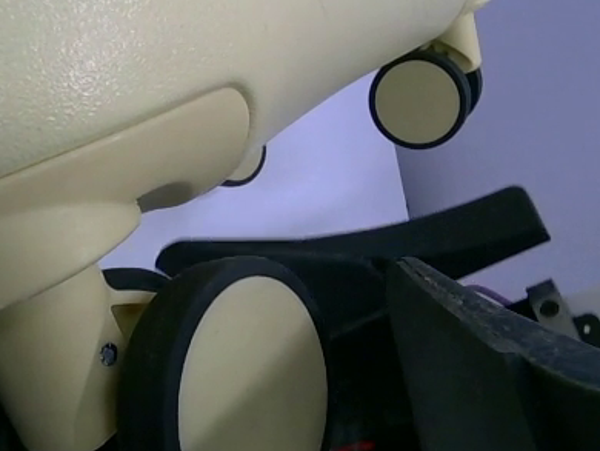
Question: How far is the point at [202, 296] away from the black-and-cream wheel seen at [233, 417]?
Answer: 2.3 centimetres

